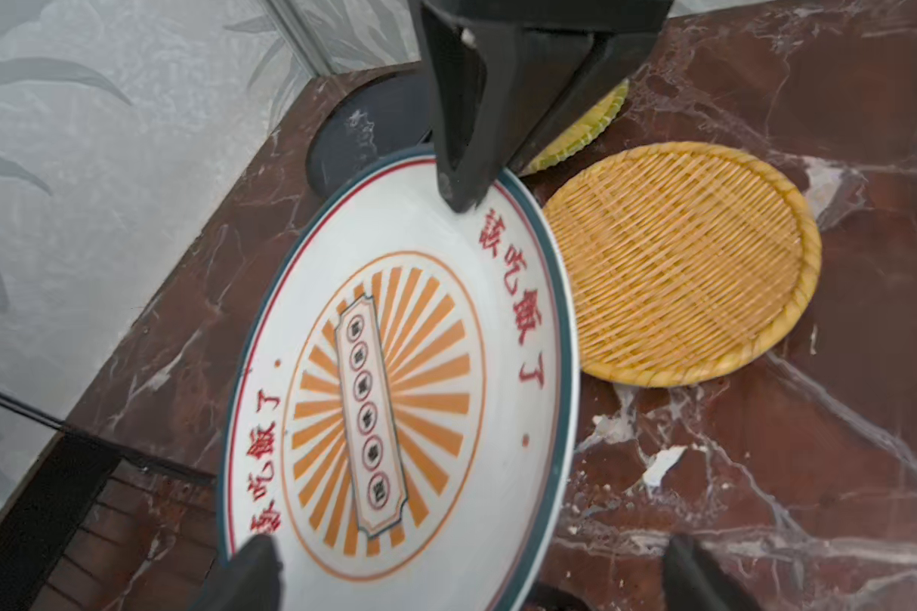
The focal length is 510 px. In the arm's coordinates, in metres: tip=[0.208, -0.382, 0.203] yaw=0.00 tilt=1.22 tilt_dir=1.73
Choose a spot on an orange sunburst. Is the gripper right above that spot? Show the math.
Orange sunburst: at (400, 385)
Going straight down, the gripper lands at: (529, 596)
Error right in the picture: about -0.048 m
Error up in the picture: about 0.069 m
Picture right, in the arm's axes = (cos(yaw), sin(yaw)) = (cos(0.00), sin(0.00)) = (1.000, 0.000)
Picture up, in the arm's axes = (-sin(yaw), cos(yaw)) = (0.000, 1.000)
Move = error right * picture right + error up * picture up = -0.048 * (1.000, 0.000) + 0.069 * (0.000, 1.000) = (-0.048, 0.069) m
New position = tip + move = (0.208, -0.382) + (-0.048, 0.069) = (0.160, -0.313) m
Length of the move = sqrt((-0.048)^2 + 0.069^2) = 0.084 m
Lined up (within 0.02 m)? 0.084 >= 0.02, so no
